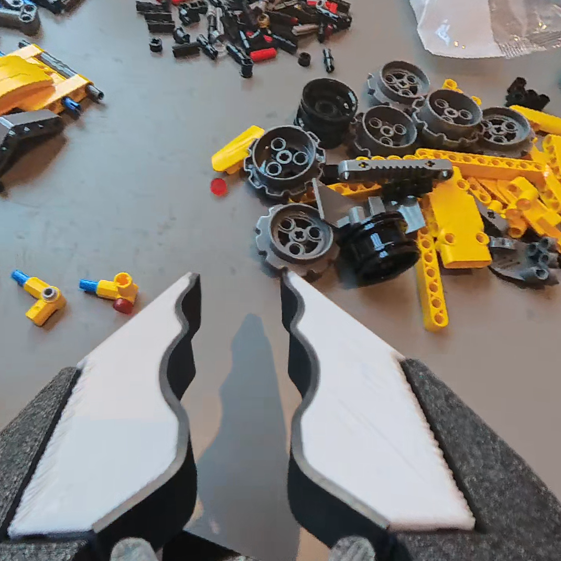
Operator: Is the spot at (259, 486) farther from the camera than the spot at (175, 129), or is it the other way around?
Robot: The spot at (175, 129).
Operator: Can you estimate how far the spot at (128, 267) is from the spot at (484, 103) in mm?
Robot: 245 mm.
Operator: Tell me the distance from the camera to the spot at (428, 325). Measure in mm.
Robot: 200 mm.
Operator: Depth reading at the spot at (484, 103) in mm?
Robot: 291 mm.
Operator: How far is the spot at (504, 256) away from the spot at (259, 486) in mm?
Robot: 171 mm.
